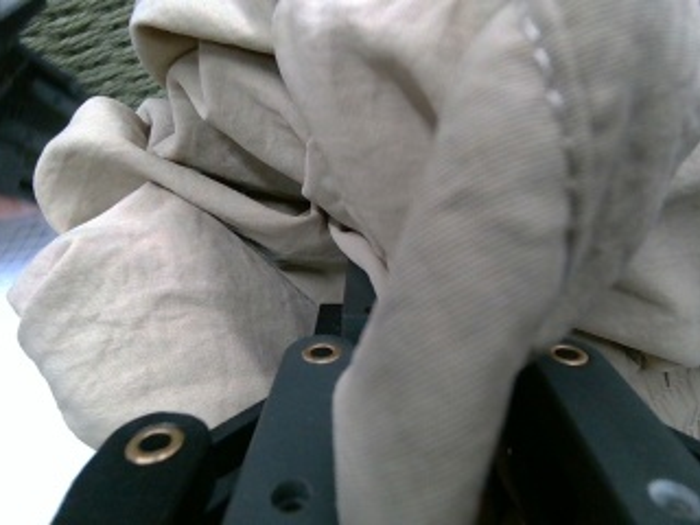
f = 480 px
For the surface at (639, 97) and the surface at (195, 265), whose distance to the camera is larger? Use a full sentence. Of the surface at (639, 97) and the surface at (195, 265), the one with the larger depth is the surface at (195, 265).
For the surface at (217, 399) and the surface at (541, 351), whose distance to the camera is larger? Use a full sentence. Of the surface at (217, 399) and the surface at (541, 351), the one with the larger depth is the surface at (217, 399).
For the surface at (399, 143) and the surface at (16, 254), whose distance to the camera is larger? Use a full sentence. Of the surface at (399, 143) and the surface at (16, 254), the one with the larger depth is the surface at (16, 254).
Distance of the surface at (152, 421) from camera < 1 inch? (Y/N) N.
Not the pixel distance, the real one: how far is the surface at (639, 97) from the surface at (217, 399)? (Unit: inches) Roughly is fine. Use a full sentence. The surface at (217, 399) lies at a distance from the surface at (639, 97) of about 4 inches.
